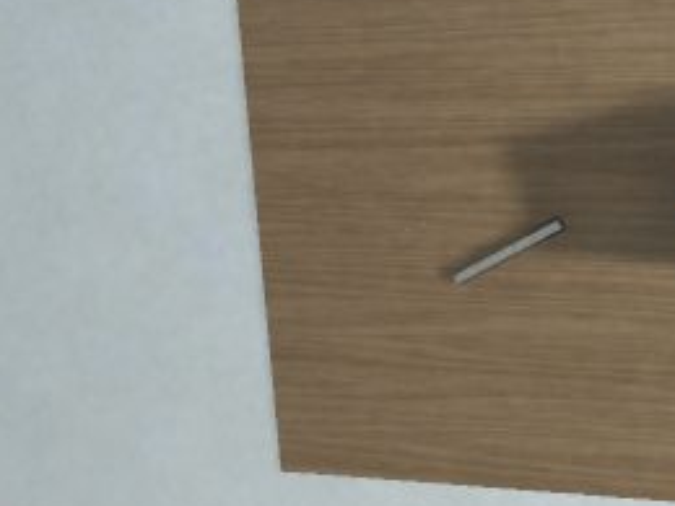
the spot at pixel (658,73) camera range: 34 cm.
the spot at pixel (105,426) distance from lens: 48 cm.
the spot at pixel (343,245) camera range: 41 cm.
the spot at pixel (517,268) camera range: 38 cm.
the spot at pixel (442,354) depth (from camera): 40 cm.
the spot at pixel (172,349) observed depth: 45 cm.
the spot at pixel (453,470) range from camera: 41 cm.
